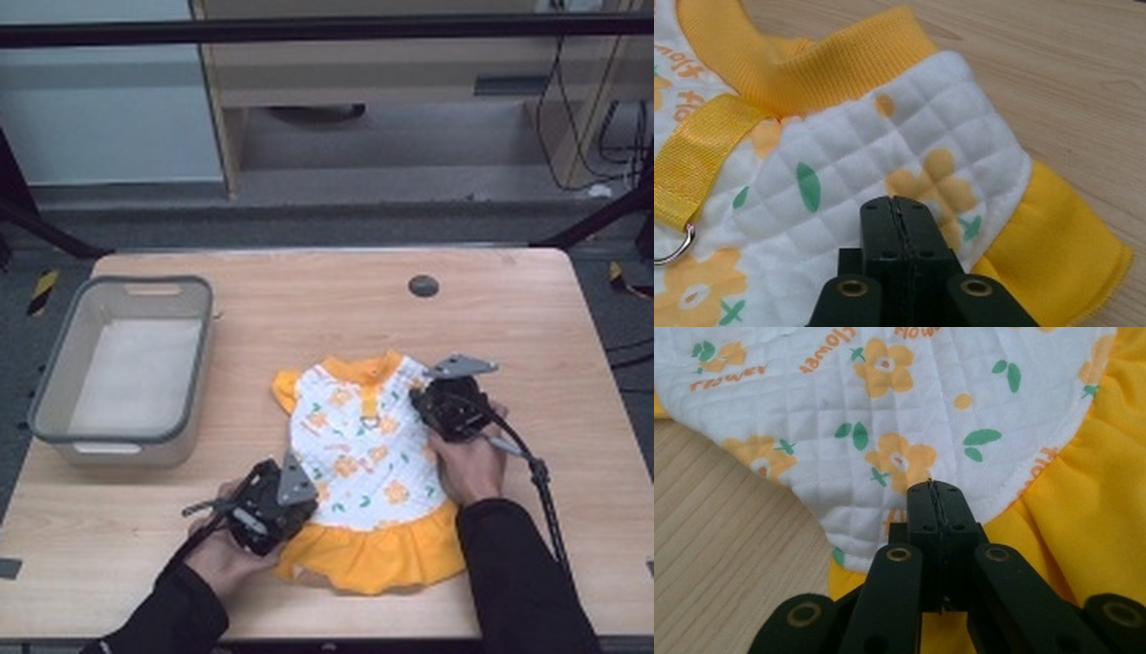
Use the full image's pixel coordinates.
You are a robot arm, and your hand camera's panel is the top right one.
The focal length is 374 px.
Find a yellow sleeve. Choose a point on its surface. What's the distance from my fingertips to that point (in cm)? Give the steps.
Where the fingertips would meet: pixel (888, 226), depth ≈ 11.2 cm
Yellow sleeve: pixel (1052, 248), depth ≈ 10.1 cm
Forward = object depth - fingertip depth = 10.1 - 11.2 = -1.1 cm
Right of the fingertips ≈ 4.4 cm
Down from the fingertips ≈ 0.6 cm
Straight-line distance = sqrt(forward^2 + right^2 + down^2) = sqrt((-1.1)^2 + 4.4^2 + 0.6^2) = 4.6 cm
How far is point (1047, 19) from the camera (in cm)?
18.2
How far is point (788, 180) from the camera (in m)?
0.11
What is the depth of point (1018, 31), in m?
0.18
